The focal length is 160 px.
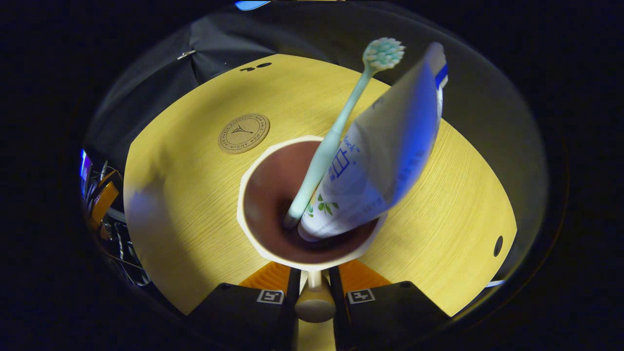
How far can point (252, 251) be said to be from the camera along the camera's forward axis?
0.142 metres

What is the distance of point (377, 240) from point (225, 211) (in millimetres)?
173

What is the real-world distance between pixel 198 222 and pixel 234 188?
7.4 centimetres

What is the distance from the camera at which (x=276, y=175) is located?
107mm

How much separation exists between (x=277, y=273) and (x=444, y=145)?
304mm

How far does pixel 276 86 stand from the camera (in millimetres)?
282

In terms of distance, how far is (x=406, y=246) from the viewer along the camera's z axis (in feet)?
0.445

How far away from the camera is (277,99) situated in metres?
0.255

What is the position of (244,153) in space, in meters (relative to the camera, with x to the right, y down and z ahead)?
(-0.093, -0.041, 0.199)

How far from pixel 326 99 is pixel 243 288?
0.302m

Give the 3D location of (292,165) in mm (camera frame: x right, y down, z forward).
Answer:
(-14, -11, 111)

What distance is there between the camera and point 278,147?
9.7cm

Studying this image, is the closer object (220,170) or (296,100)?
(220,170)

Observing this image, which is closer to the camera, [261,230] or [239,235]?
[261,230]

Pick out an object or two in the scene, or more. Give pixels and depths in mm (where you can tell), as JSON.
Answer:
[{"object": "toothbrush", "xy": [321, 163]}, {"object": "cup", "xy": [268, 195], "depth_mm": 106}, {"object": "desk", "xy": [194, 205], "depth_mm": 167}, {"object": "coaster", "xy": [243, 133], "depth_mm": 218}]

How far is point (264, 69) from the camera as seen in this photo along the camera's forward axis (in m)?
0.351

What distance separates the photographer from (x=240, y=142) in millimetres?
209

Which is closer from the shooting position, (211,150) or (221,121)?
(211,150)
